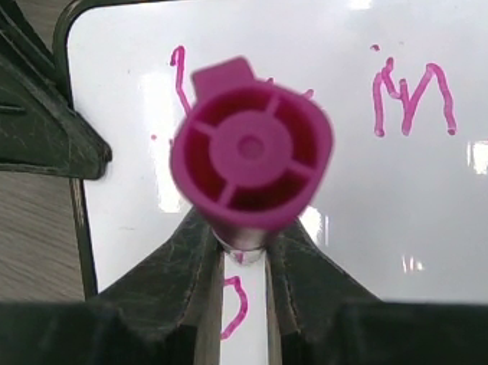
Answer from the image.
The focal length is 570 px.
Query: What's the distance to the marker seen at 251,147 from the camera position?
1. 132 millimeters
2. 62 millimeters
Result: 2
